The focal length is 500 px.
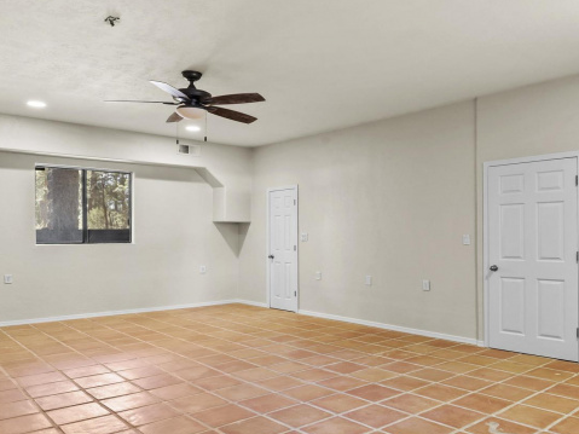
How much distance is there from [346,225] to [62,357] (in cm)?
384

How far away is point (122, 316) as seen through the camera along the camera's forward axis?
795 cm

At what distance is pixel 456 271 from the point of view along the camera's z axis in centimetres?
554

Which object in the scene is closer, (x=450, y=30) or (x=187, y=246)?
(x=450, y=30)

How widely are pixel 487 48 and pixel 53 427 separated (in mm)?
4245

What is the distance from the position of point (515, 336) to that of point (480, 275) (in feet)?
2.48

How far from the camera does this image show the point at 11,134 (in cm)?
700

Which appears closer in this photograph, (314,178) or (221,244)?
(314,178)

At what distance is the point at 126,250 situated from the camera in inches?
322

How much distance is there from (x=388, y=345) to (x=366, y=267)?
4.99 feet

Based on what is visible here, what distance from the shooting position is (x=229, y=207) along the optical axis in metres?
8.88

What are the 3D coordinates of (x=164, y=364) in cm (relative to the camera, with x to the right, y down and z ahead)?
(-116, 141, 488)

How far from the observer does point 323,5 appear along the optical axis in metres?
3.44

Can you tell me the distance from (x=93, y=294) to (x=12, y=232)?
1.38 m

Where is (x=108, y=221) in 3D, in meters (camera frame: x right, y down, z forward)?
(-2.79, 0.09, 8.25)

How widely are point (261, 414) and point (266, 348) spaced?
6.70 feet

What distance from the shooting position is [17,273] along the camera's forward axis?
730 cm

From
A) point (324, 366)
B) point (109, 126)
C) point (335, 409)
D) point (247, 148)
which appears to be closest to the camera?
point (335, 409)

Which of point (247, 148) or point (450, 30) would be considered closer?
point (450, 30)

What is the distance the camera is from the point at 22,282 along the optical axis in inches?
289

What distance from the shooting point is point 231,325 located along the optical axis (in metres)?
6.94

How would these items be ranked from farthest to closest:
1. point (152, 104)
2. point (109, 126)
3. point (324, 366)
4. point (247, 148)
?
point (247, 148) > point (109, 126) > point (152, 104) > point (324, 366)

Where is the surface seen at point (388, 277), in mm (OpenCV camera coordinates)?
(1324, 800, 6432)
